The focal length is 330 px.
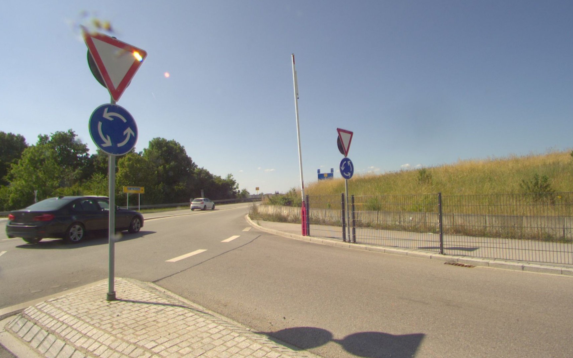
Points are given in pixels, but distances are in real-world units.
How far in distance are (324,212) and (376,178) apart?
9126 mm

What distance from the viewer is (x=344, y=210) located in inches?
607

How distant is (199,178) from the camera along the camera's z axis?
6556 cm

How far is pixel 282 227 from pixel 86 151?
194ft

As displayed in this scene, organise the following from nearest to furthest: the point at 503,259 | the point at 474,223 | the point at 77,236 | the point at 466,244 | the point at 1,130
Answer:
1. the point at 503,259
2. the point at 466,244
3. the point at 77,236
4. the point at 474,223
5. the point at 1,130

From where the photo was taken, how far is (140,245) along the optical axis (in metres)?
9.11

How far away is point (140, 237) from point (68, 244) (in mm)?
2107

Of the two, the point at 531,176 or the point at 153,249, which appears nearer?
the point at 153,249

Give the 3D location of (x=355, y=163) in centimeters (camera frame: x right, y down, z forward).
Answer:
(196, -42, 926)

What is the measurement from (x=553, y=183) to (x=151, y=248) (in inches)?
620

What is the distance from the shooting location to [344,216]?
15.4 meters

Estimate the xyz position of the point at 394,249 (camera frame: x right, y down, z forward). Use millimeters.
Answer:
(2575, 1634, 7823)

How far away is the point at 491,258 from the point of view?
23.4ft

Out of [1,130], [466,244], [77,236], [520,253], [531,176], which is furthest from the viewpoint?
[1,130]

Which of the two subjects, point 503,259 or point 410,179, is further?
point 410,179

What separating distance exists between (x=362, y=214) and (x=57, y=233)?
11196mm

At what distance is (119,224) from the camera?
458 inches

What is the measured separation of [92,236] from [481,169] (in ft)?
70.8

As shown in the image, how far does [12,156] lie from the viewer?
53110mm

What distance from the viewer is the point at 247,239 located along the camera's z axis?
10432 mm

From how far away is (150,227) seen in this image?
15.0 meters

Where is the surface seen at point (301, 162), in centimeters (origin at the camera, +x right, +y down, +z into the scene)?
(51, -51, 1087)

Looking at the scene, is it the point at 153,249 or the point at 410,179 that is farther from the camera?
the point at 410,179
